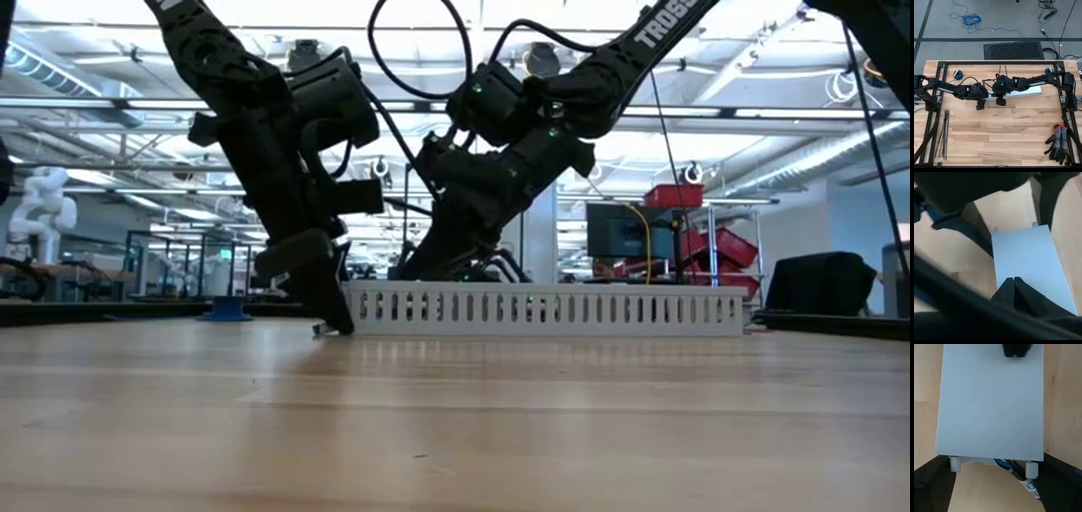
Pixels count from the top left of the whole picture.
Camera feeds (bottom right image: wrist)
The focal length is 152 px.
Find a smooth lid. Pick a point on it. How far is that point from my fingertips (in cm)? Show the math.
Where the fingertips would meet: at (995, 455), depth ≈ 11.0 cm
Smooth lid: at (991, 399), depth ≈ 7.8 cm
Ahead = object depth − fingertip depth = 7.8 − 11.0 = -3.2 cm
Right of the fingertips ≈ -0.5 cm
Down from the fingertips ≈ -3.4 cm
Total distance = √(ahead² + right² + down²) = √((-3.2)² + (-0.5)² + (-3.4)²) = 4.7 cm
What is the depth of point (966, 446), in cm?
7.7
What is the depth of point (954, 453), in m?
0.08
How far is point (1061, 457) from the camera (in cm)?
10.2
